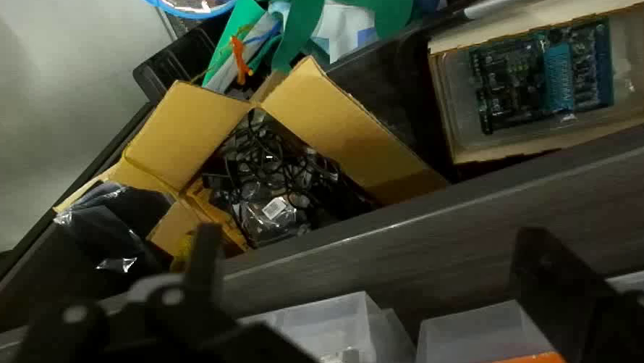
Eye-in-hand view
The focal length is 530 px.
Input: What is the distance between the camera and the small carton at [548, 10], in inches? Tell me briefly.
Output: The distance from the camera to the small carton at [548, 10] is 21.8 in.
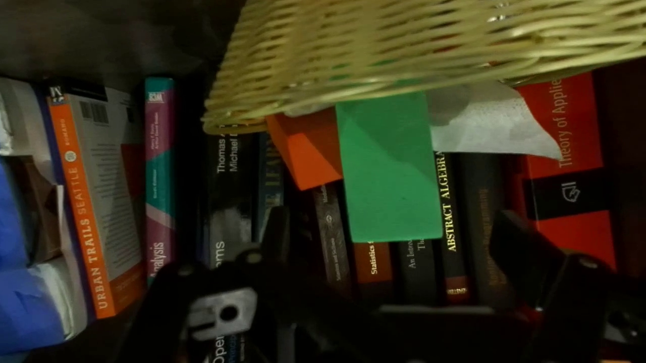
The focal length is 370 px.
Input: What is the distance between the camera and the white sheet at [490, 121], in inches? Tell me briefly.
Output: The distance from the camera to the white sheet at [490, 121] is 6.7 in.
